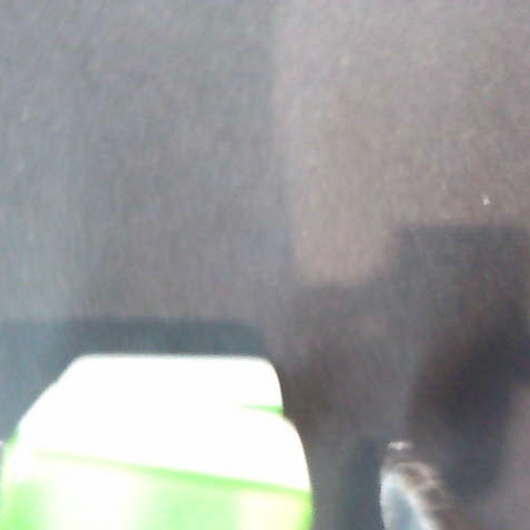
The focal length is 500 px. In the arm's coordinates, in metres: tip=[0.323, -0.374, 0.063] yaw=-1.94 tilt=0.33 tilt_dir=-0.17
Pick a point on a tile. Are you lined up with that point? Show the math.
Tile: at (156, 453)
Spot straight below the gripper: (207, 414)
Gap right in the picture: about -0.002 m
Gap up in the picture: about 0.014 m (measured in the arm's xy plane; from this camera angle, the point appears below the landing spot)
Picture right, in the arm's axes = (cos(yaw), sin(yaw)) = (cos(-1.94), sin(-1.94)) = (-0.361, -0.933)
Picture up, in the arm's axes = (-sin(yaw), cos(yaw)) = (0.933, -0.361)
Move = gap right * picture right + gap up * picture up = -0.002 * (-0.361, -0.933) + 0.014 * (0.933, -0.361) = (0.014, -0.003) m
New position = tip + move = (0.323, -0.374) + (0.014, -0.003) = (0.337, -0.377) m
Distance to move = sqrt(0.014^2 + (-0.003)^2) = 0.014 m
Lined up (within 0.02 m)? 0.014 < 0.02, so yes
